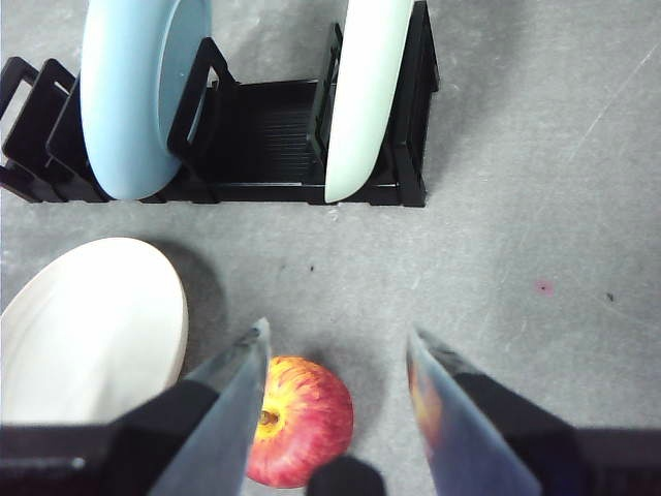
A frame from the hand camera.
Should the hand be moved left or right to match up with the pale green plate seen at [367, 93]? Answer: From the hand's current position, the pale green plate seen at [367, 93] is to the right.
what's the forward distance to the pale green plate seen at [367, 93] from the fingertips along the gripper's axis Answer: The forward distance from the fingertips along the gripper's axis to the pale green plate seen at [367, 93] is 0.113 meters.
fingers -> the light blue plate seen at [138, 93]: lateral, vertical, depth? Answer: The gripper-frame move from the fingertips to the light blue plate seen at [138, 93] is 0.117 meters left, 0.057 meters up and 0.174 meters forward.
sideways offset the apple seen at [306, 420] vs gripper Answer: Measured left/right from the fingertips, the apple seen at [306, 420] sits 0.017 meters left.
How much should the hand move in the plane perpendicular to the gripper's axis to point right at the rack seen at [263, 133]? Answer: Lining up the fingers on the rack seen at [263, 133] means moving them 0.065 meters left and 0.016 meters up.
Suppose you drive the end effector forward by 0.14 meters. Would you still come up short of the rack seen at [263, 133]? Answer: yes
What is the forward (approach-axis) distance from the jaw tips to the apple seen at [306, 420]? Answer: Along the gripper's pointing direction, the apple seen at [306, 420] lies ahead of the fingertips by 0.078 meters.
